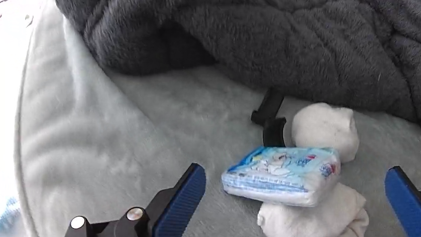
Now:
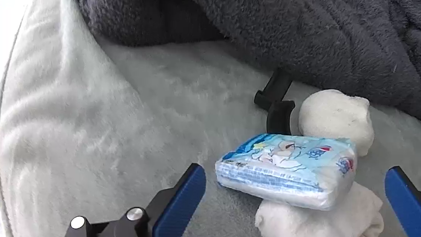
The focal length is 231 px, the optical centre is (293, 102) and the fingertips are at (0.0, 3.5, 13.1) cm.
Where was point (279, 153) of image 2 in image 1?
[273, 163]
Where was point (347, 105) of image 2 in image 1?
[332, 116]
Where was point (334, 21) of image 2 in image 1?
[318, 39]
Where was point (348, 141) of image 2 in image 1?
[332, 149]
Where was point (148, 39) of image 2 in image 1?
[152, 69]
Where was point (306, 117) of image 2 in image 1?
[297, 130]
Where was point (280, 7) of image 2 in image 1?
[267, 34]
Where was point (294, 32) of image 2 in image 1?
[282, 55]
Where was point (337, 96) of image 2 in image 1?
[323, 110]
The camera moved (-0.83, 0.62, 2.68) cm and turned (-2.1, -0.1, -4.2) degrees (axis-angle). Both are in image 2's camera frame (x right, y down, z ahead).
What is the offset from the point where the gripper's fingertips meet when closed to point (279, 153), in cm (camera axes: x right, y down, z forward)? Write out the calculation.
Same point in image 1: (273, 163)
Lens distortion: small
Without the rotation = (273, 163) rotated by (2.1, 0.1, 4.2) degrees = (270, 152)
Shift in x = 270 - 279 = -9 px, too small to triangulate
Depth by eye ~ 12.5 cm
Right of the camera = (x - centre x) * depth / focal length = (279 - 293) * 12.5 / 231 = -0.8 cm
Down from the camera = (y - centre y) * depth / focal length = (153 - 102) * 12.5 / 231 = 2.8 cm
Offset = (right, down, depth) - fingertips = (-0.8, 2.8, 12.5) - (0.0, 3.5, 13.1) = (-0.8, -0.7, -0.6) cm
Between the fingers? yes
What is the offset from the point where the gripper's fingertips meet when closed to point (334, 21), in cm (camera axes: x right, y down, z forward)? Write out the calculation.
Same point in image 1: (318, 39)
Lens distortion: too large to triangulate
Depth by eye ~ 24.7 cm
Right of the camera ~ 4.6 cm
Down from the camera ~ -9.3 cm
Offset = (right, down, depth) - fingertips = (4.6, -9.3, 24.7) - (0.0, 3.5, 13.1) = (4.6, -12.8, 11.6) cm
Between the fingers? no
